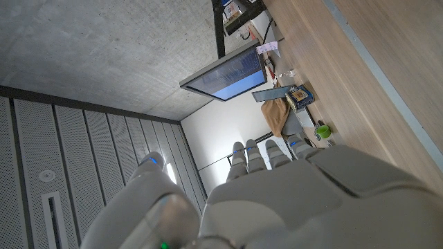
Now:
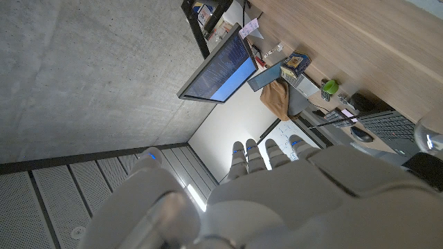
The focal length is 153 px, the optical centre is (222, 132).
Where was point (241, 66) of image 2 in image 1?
[251, 75]
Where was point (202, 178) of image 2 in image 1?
[184, 160]
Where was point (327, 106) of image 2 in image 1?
[317, 143]
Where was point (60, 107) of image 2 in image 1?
[59, 46]
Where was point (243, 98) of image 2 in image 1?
[245, 101]
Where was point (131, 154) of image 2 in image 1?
[120, 115]
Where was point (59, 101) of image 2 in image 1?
[59, 40]
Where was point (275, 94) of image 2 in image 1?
[276, 109]
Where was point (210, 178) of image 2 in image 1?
[191, 164]
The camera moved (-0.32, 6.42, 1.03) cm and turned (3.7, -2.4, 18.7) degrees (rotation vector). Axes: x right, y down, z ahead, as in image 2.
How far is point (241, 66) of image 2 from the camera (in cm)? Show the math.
Match in image 1: (251, 75)
Lens distortion: small, but non-square pixels can throw off triangulation
Depth ≈ 89.6 cm
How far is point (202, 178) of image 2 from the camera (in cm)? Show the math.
Match in image 1: (184, 160)
Lens distortion: small
Without the rotation = (184, 160) rotated by (-3.7, 2.4, -18.7) degrees = (203, 180)
Parallax in y = 180 − 178 = 2 px, too small to triangulate
Depth ≈ 236.0 cm
